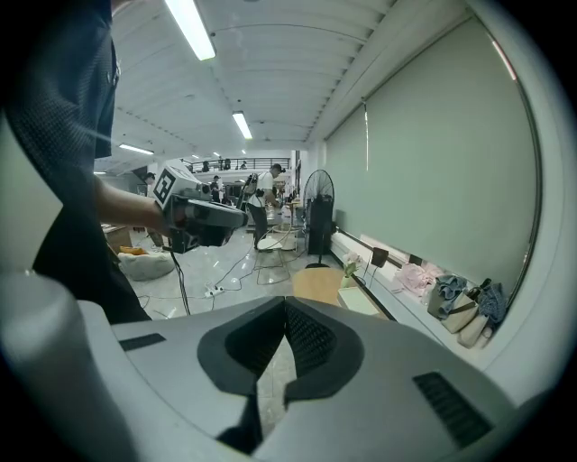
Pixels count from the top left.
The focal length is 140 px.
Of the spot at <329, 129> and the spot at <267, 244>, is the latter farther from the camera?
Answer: No
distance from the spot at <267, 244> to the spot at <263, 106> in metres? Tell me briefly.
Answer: Best guess: 2.73 meters.
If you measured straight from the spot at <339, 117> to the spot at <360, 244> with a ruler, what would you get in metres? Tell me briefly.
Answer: 2.42 meters or so.
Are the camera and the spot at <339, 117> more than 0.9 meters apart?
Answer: Yes
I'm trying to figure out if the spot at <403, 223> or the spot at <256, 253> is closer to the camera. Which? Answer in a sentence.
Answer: The spot at <403, 223> is in front.
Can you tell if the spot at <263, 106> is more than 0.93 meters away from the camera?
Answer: Yes
